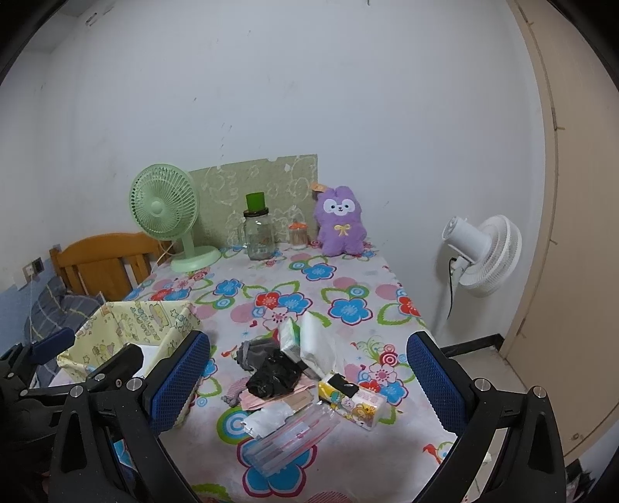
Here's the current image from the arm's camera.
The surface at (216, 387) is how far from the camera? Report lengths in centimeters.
28.3
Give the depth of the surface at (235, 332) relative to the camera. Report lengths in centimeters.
39.3
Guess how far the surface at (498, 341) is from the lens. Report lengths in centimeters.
103.8
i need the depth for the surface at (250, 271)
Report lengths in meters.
0.614
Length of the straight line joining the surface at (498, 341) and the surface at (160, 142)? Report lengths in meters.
1.932
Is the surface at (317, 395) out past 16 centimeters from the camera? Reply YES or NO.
YES
